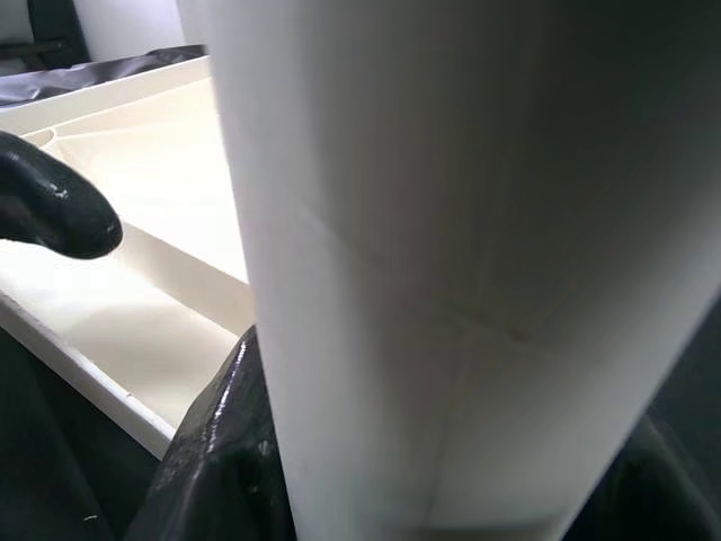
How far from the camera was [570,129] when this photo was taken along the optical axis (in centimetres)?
4.1

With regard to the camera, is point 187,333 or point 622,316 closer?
point 622,316

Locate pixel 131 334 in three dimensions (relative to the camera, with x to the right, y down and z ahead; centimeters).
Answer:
(-10.2, 3.0, 20.0)

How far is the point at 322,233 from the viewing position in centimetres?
5.1

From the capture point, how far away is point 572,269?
47 millimetres

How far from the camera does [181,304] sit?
0.218 metres

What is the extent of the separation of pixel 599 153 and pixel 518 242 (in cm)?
1.1

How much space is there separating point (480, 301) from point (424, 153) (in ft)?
0.057

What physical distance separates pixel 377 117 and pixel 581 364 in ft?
0.123

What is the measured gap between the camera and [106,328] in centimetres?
20.3

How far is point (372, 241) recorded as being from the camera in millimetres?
49

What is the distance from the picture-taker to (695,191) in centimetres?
4.5

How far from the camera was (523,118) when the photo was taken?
0.041m

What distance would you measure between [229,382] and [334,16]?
0.050 meters

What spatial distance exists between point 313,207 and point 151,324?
18.3 cm

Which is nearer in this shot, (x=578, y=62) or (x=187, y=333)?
(x=578, y=62)

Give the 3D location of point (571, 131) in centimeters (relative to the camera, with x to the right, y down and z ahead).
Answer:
(1.9, -1.2, 4.1)

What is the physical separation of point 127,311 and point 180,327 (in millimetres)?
30

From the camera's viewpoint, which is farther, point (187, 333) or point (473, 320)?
point (187, 333)

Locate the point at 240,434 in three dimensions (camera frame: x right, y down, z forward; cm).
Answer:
(-1.6, 2.2, 5.9)

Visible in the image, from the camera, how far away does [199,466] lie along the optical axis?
0.056 metres
